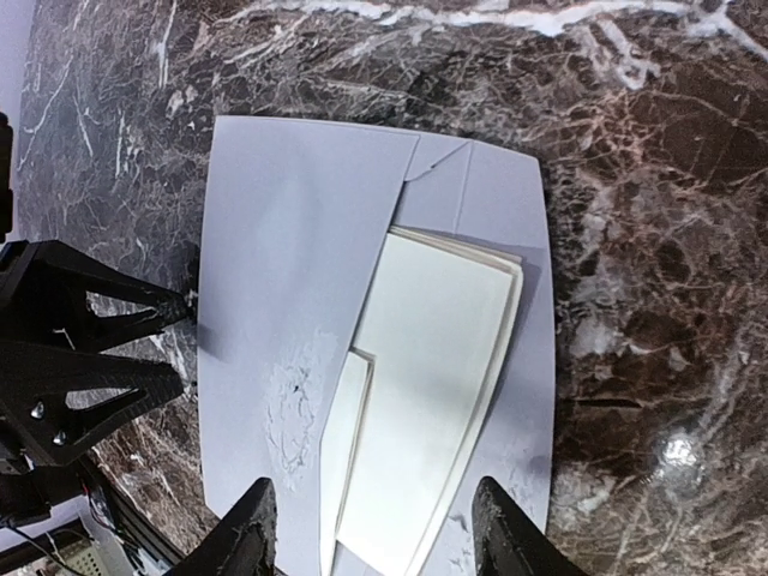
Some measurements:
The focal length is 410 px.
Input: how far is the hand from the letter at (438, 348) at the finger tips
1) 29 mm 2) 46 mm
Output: 2
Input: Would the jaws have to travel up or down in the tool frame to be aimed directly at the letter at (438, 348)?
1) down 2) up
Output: 2
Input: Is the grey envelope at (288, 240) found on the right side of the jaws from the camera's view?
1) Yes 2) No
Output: 2
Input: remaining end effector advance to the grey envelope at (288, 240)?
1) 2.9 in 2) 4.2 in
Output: 1
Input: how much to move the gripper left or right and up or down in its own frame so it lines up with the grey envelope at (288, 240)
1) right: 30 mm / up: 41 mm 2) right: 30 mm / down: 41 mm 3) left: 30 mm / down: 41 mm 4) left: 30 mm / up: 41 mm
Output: 4
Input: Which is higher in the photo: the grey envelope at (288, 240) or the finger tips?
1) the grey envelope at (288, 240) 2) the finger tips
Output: 1
